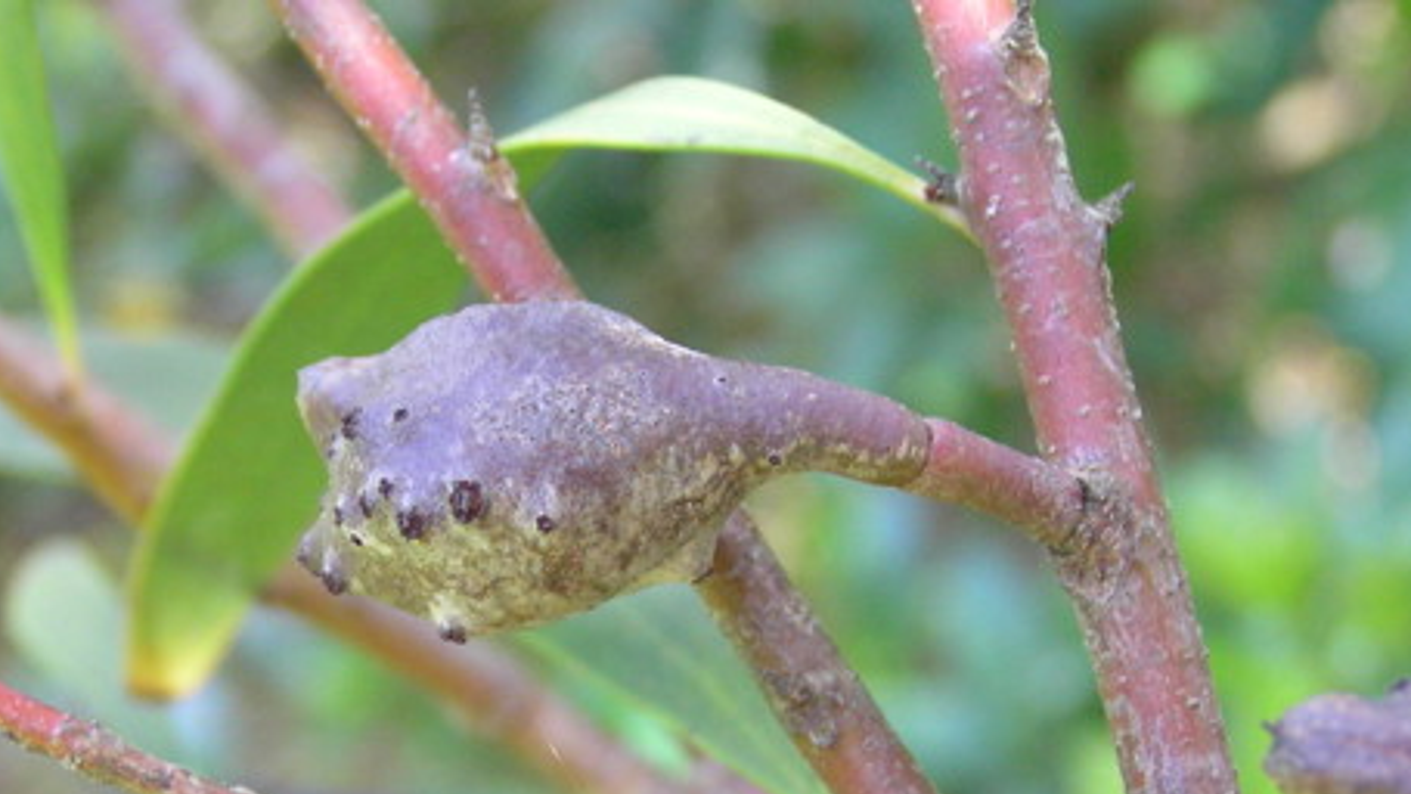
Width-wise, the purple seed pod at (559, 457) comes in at seventeen millimetres.
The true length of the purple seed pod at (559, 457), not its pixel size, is thirty-two millimetres.
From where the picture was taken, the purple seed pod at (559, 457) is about one hundred seventy-eight millimetres away.
